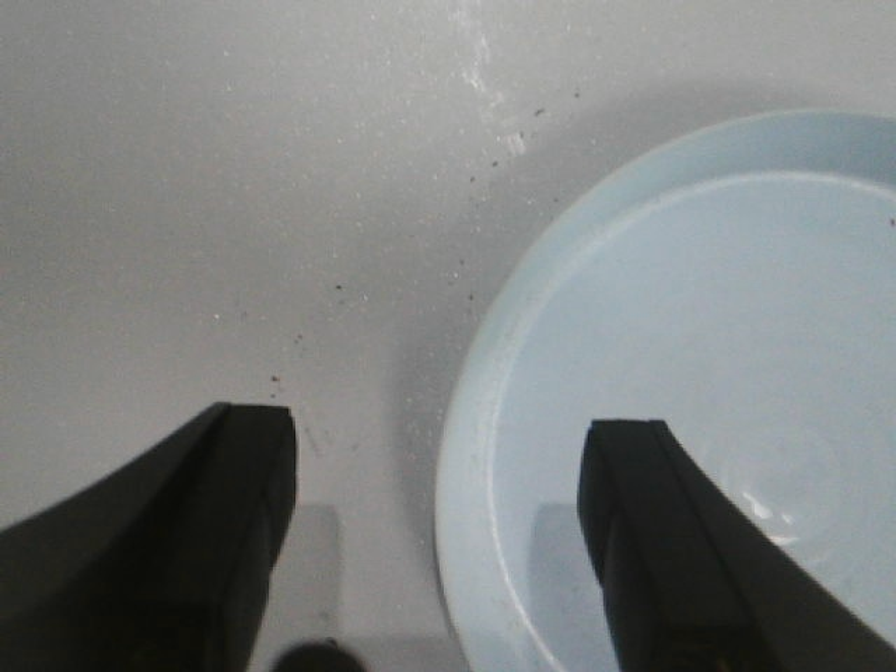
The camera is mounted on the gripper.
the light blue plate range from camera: 18 cm.
